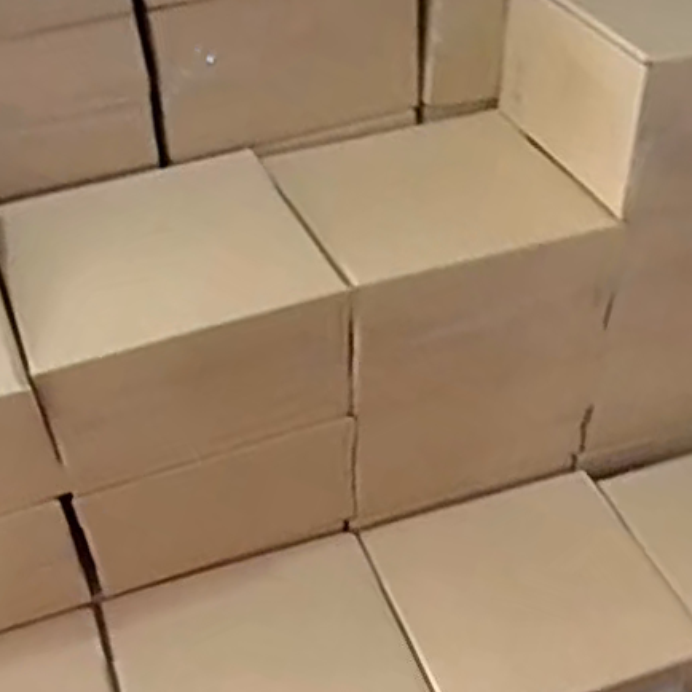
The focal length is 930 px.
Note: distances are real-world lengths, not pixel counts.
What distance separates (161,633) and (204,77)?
1.297 feet

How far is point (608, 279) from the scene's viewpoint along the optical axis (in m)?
0.67

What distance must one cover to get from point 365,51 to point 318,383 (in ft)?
0.86

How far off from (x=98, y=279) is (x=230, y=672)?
28.3 centimetres

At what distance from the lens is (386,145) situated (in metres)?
0.76

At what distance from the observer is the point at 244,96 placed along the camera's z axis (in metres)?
0.71

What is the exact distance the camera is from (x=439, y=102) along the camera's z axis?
764 millimetres

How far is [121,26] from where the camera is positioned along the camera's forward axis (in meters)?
0.64

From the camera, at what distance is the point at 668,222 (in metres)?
0.66

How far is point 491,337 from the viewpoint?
655mm

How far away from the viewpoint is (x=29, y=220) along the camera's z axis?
65.2 centimetres

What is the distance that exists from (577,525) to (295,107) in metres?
0.39

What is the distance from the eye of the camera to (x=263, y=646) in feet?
2.12

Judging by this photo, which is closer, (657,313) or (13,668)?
(13,668)

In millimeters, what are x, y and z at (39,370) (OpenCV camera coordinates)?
(-175, 16, 533)

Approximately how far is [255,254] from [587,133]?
0.23 metres

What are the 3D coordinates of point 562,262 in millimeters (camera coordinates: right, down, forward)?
(144, -52, 643)

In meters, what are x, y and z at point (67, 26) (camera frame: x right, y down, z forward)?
(-0.178, -0.199, 0.632)

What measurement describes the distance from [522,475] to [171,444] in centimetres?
29.9
